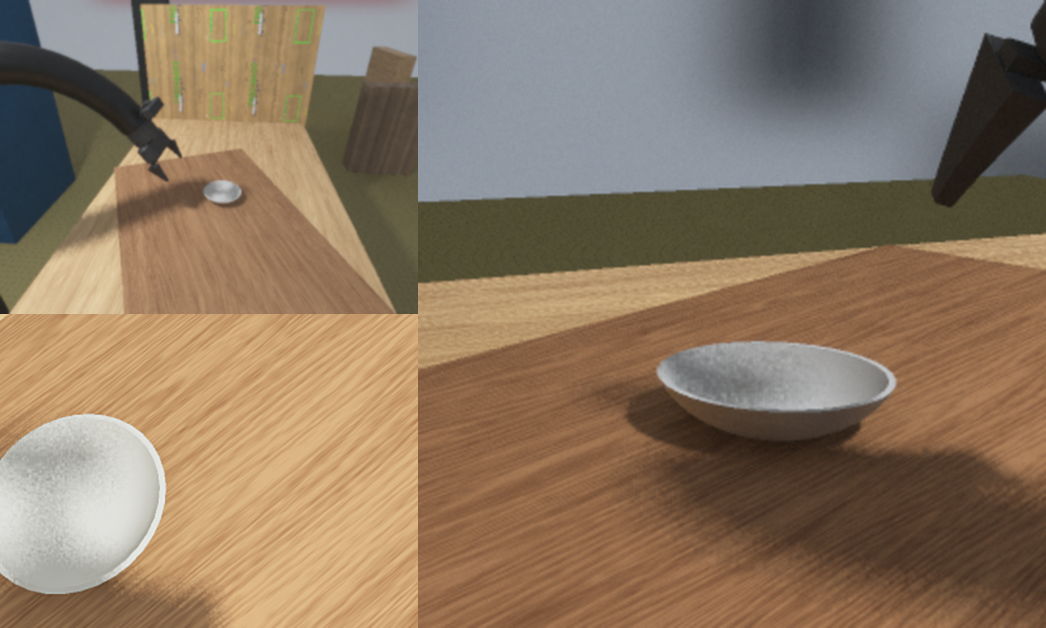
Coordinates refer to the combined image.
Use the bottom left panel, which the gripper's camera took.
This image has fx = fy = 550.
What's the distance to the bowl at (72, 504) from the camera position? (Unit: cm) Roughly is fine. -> 29 cm
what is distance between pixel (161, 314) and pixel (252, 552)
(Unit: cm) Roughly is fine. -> 17 cm
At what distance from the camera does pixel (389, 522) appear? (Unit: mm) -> 273 mm
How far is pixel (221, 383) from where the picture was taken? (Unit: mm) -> 323 mm
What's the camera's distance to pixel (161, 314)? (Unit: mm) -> 355 mm
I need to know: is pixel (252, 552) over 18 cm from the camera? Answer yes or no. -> yes
